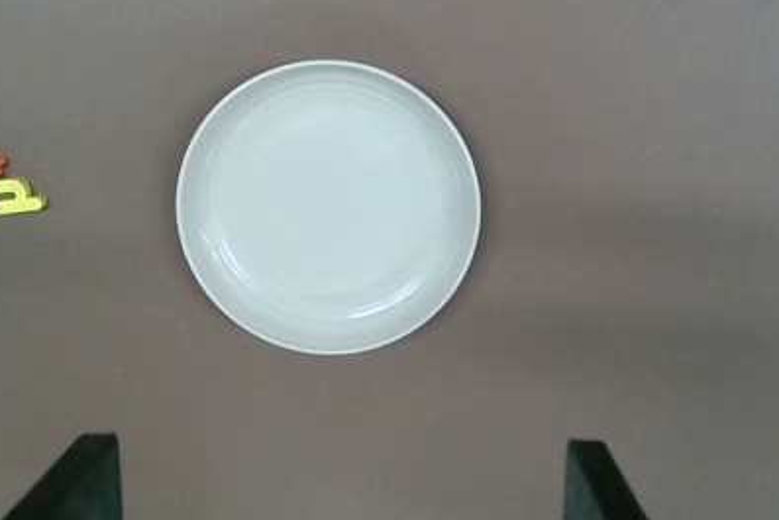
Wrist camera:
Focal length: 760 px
Question: Grasp planning: width of the beige plate? In cm, please. Number only.
Answer: 20.0

Question: For this image, determine the depth of the beige plate. In cm, please. Number only.
Answer: 51.5

